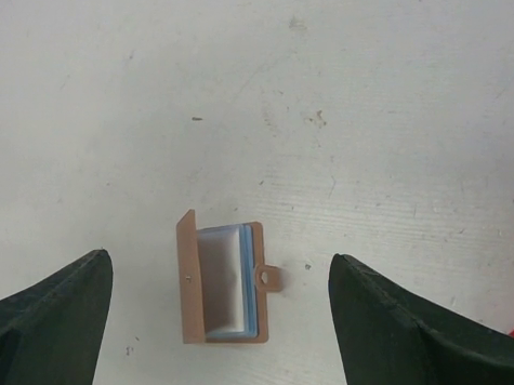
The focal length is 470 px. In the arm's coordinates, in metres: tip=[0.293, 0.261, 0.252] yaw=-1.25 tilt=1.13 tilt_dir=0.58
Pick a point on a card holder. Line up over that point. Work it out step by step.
Card holder: pixel (229, 277)
Where the gripper would land: (373, 284)
Error right in the image ≈ -0.123 m
Error up in the image ≈ 0.008 m
Image right, in the arm's axes = (cos(yaw), sin(yaw)) = (cos(-1.25), sin(-1.25)) = (0.315, -0.949)
Image up, in the arm's axes = (-sin(yaw), cos(yaw)) = (0.949, 0.315)
Move = error right × image right + error up × image up = -0.123 × (0.315, -0.949) + 0.008 × (0.949, 0.315) = (-0.031, 0.119) m
Target = tip + move = (0.293, 0.261) + (-0.031, 0.119) = (0.262, 0.380) m
Length of the move = √((-0.031)² + 0.119²) = 0.123 m
Already lined up (within 0.02 m)? 0.123 ≥ 0.02, so no
